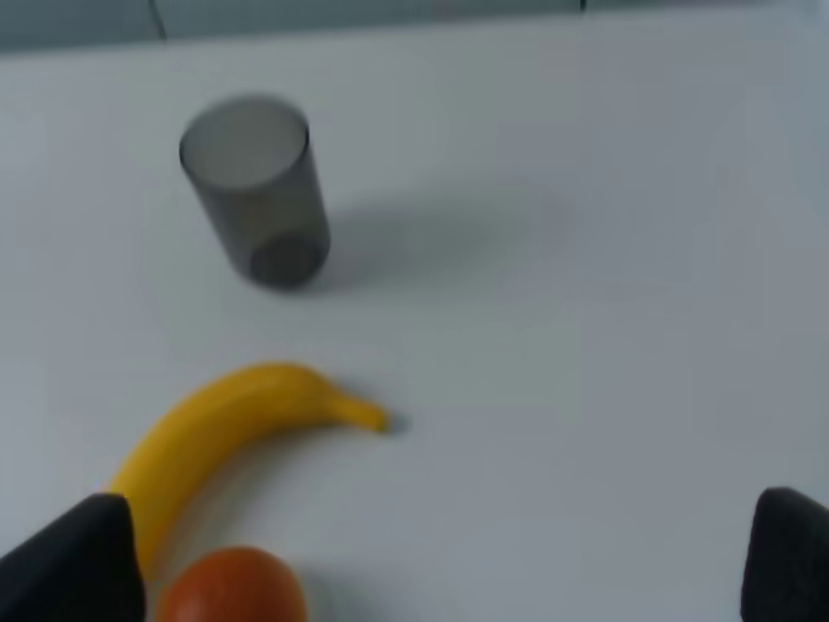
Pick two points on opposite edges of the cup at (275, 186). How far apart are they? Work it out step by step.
Physical span ≈ 6.2 cm
Endpoints: (210, 219), (315, 167)
Span in pixels = √((315 − 210)² + (219 − 167)²) = 117 px
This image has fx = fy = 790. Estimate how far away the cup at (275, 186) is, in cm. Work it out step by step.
Depth = focal length × physical span ÷ span in pixels = 790 × 6.2 ÷ 117 = 41.9 cm
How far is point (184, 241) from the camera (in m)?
0.51
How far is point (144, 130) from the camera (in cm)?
57.2
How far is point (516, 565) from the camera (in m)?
0.39
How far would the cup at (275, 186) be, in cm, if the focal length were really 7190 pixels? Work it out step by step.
Depth = focal length × physical span ÷ span in pixels = 7190 × 6.2 ÷ 117 = 381.0 cm
